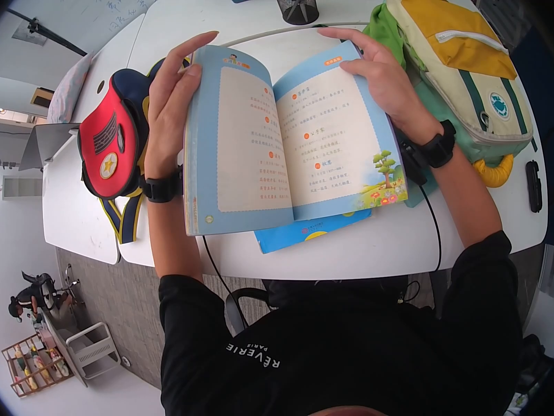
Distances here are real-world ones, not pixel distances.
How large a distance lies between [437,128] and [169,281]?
16.61 inches

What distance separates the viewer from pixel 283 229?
1.046 ft

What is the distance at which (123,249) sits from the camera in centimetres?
46.2

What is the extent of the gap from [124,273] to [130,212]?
5.620 ft

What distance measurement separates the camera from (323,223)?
0.303 meters

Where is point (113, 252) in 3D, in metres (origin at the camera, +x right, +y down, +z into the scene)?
(-0.484, 0.134, 0.482)

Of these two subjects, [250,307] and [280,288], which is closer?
[280,288]

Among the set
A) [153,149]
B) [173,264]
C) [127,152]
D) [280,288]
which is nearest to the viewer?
[153,149]

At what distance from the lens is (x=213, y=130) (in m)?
0.188

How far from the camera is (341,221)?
29.7 cm

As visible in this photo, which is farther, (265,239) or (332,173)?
(265,239)

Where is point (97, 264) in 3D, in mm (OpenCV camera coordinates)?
(-2093, 673, 1766)

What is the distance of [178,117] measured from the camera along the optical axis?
17.3 cm

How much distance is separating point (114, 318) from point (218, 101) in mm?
2859

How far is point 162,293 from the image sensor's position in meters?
0.287

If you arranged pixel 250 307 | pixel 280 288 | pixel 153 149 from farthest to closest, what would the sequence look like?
pixel 250 307 → pixel 280 288 → pixel 153 149

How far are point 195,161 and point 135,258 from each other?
431 mm

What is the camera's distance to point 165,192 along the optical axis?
9.53 inches

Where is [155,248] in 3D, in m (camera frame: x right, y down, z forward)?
(-0.189, 0.063, 0.289)

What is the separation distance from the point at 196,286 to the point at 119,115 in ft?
1.214

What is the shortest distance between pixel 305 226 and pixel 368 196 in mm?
110

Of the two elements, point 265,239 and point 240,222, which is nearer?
point 240,222

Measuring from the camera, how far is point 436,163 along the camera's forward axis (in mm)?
193
